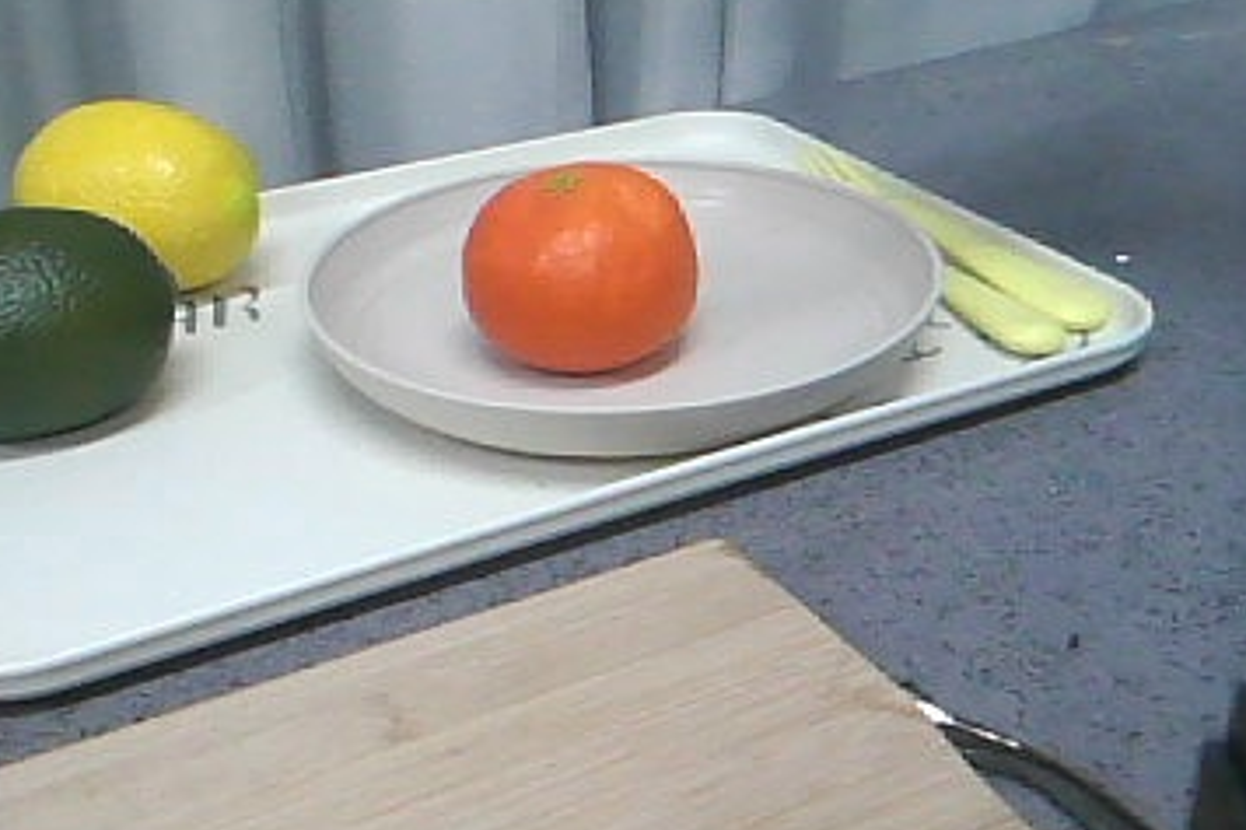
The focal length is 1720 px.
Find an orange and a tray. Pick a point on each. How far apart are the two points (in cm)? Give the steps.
Orange: at (579, 267), depth ≈ 48.2 cm
Tray: at (253, 499), depth ≈ 45.4 cm
Gap in the image plane ≈ 10.6 cm
Depth gap = 48.2 − 45.4 = 2.8 cm
Total distance = √(gap in the image plane² + depth gap²) = √(10.6² + 2.8²) = 11.0 cm
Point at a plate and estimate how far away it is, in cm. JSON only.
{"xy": [820, 285], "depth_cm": 57.3}
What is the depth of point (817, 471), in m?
0.47
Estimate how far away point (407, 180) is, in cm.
64.2
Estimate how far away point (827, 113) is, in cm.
74.4
